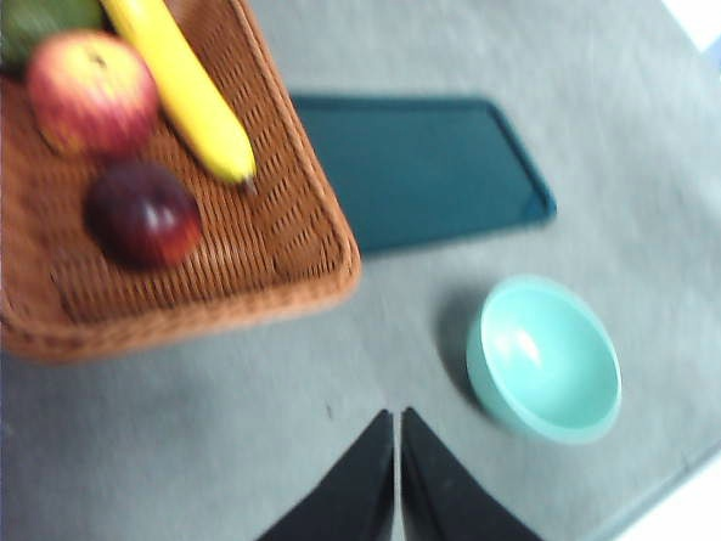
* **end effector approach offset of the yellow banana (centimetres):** 28.2
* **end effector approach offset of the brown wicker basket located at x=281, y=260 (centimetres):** 25.7
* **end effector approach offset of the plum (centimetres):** 18.5
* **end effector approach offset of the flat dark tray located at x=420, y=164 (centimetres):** 40.8
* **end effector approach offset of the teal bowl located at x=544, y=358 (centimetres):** 31.1
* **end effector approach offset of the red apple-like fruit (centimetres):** 22.0
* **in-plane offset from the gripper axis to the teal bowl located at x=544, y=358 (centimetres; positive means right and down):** (12.2, 14.3)
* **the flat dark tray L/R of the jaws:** right
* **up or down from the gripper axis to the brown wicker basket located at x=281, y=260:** down
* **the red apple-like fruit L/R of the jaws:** left
